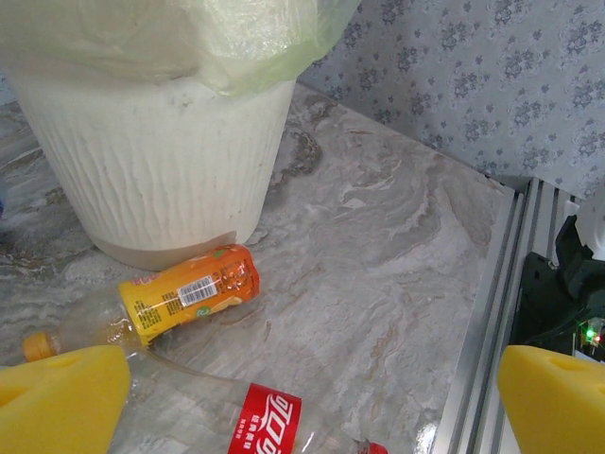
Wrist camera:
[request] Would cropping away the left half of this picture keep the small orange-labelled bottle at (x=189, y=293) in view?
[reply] no
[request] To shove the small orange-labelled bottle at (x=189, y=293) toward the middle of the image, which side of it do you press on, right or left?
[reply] left
